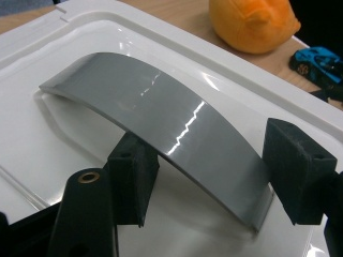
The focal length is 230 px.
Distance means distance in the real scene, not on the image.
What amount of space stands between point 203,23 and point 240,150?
0.400 metres

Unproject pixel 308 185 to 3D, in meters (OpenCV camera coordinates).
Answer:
(0.046, 0.019, 0.074)

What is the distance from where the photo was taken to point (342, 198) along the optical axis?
0.062 m

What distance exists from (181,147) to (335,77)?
1.169 feet

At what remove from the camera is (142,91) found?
0.293 ft

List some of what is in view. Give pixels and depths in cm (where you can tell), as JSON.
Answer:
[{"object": "orange plush toy", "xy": [252, 25], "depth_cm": 32.1}, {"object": "grey handle", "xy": [166, 133], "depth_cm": 8.3}, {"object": "white lid", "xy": [27, 123]}]

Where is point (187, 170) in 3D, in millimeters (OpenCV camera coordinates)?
(6, 15, 80)

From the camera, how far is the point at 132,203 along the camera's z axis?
76 millimetres

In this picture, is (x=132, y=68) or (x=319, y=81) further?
(x=319, y=81)

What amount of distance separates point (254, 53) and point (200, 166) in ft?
1.190

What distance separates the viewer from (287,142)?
0.279 ft

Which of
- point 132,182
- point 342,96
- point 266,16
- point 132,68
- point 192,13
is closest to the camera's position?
point 132,182

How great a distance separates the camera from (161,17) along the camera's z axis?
0.439 meters

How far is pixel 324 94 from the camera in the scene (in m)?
0.288

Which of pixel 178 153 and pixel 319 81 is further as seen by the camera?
pixel 319 81

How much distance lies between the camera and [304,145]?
7.9cm

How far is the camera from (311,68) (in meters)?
0.350

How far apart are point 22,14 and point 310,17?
3.509ft
